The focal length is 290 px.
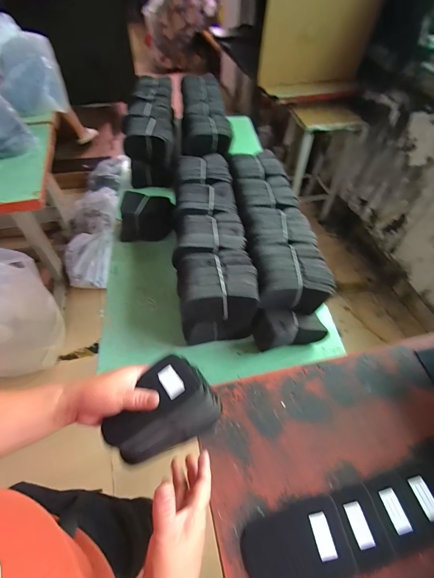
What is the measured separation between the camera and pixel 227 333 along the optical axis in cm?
59.8

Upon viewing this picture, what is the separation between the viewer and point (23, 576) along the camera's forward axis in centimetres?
18.7

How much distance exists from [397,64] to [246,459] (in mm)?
1993

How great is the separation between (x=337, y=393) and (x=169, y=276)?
468 millimetres

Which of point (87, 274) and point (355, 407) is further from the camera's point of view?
point (87, 274)

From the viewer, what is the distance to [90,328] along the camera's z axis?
1.55 m

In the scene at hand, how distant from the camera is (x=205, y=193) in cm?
67.4

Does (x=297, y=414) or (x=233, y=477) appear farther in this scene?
(x=297, y=414)

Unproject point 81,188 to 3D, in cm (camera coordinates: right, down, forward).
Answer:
(-97.9, -72.0, 208.1)

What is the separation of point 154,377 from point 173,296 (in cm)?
32.6

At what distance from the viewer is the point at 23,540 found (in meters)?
0.20

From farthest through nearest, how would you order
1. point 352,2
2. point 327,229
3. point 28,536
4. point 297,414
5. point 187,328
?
point 327,229 → point 352,2 → point 187,328 → point 297,414 → point 28,536

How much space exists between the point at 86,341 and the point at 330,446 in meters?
1.39

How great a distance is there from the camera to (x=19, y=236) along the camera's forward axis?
1759mm

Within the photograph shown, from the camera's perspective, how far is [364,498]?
38.6 centimetres

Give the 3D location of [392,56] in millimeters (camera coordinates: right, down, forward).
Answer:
(893, -1184, 1481)

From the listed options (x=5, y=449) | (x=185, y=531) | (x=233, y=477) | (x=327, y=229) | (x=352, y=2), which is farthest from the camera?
(x=327, y=229)

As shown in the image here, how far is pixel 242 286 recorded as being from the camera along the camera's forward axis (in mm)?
504

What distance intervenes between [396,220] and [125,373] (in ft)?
5.43

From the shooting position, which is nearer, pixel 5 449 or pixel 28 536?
pixel 28 536

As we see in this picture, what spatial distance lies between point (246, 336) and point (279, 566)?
14.36 inches

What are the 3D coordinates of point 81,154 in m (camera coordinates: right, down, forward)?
(-1.028, -1.014, 2.192)

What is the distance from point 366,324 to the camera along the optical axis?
5.209 feet
